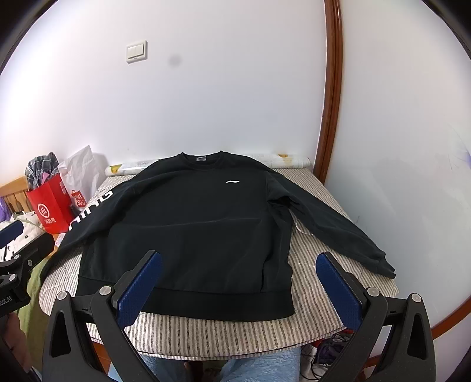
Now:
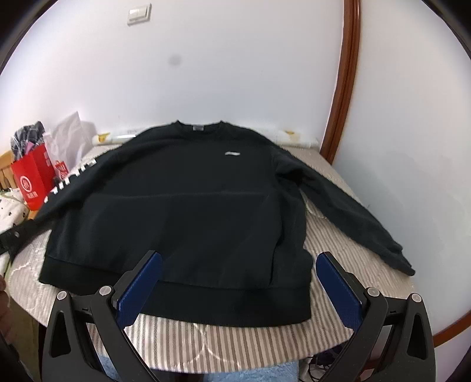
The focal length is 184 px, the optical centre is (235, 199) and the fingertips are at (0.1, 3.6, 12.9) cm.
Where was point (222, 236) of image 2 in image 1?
[224, 255]
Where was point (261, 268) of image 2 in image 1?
[255, 277]
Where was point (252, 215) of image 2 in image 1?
[248, 237]
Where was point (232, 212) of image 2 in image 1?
[232, 235]
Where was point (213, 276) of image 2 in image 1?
[219, 285]
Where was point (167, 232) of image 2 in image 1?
[183, 254]
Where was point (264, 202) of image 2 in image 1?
[258, 225]
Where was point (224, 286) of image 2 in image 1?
[227, 292]
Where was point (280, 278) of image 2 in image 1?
[268, 285]
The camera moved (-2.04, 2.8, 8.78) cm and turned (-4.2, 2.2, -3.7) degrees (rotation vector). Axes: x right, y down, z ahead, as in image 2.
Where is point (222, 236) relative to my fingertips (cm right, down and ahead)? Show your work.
In image 1: (224, 255)
Lens distortion: small
Without the rotation = (224, 255) rotated by (4.2, -2.2, 3.7) degrees = (214, 240)
Parallax in x = 214 - 222 = -8 px, too small to triangulate
Depth by eye ≈ 28.3 cm
Right of the camera = (x - centre x) * depth / focal length = (222 - 235) * 28.3 / 184 = -2.0 cm
Down from the camera = (y - centre y) * depth / focal length = (236 - 199) * 28.3 / 184 = 5.7 cm
From the fingertips = (right, down, depth) - fingertips = (-2.0, 5.7, 28.3) - (0.1, 3.6, 12.9) = (-2.1, 2.1, 15.4) cm
Is that point where the fingertips would close? no
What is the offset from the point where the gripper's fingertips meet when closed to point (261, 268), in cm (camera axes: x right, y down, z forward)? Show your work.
In image 1: (255, 277)
Lens distortion: small
Without the rotation = (255, 277) rotated by (4.2, -2.2, 3.7) degrees = (243, 262)
Parallax in x = 243 - 261 = -18 px
Pixels from centre = 243 - 235 = 8 px
Depth = (focal length * move right - pixels from centre * move ahead) / parallax = (184 * (-2.04) - 8 * 8.78) / (-18) = (-375.36 - 70.24) / (-18) = -445.6 / (-18) = 24.8 cm
Right of the camera ≈ 3.8 cm
Down from the camera ≈ 9.8 cm
From the fingertips = (right, down, depth) - fingertips = (3.8, 9.8, 24.8) - (0.1, 3.6, 12.9) = (3.7, 6.2, 11.9) cm
Is that point where the fingertips would close? no
